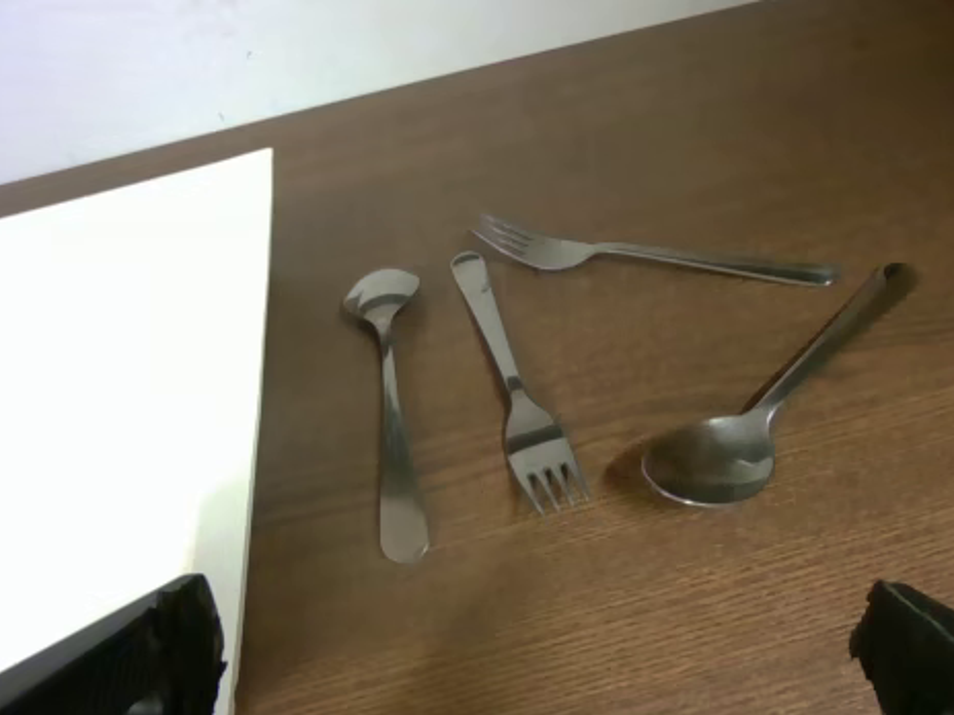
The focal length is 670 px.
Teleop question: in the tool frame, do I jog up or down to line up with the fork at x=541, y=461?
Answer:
Down.
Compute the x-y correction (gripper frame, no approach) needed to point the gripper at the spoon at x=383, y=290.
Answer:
8.8cm to the left, 4.4cm down.
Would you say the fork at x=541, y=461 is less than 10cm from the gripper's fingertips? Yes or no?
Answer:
No.
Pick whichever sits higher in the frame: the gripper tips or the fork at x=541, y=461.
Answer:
The fork at x=541, y=461.
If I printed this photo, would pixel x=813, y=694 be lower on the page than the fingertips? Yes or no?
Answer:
Yes.
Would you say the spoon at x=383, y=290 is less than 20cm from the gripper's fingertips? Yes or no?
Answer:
No.
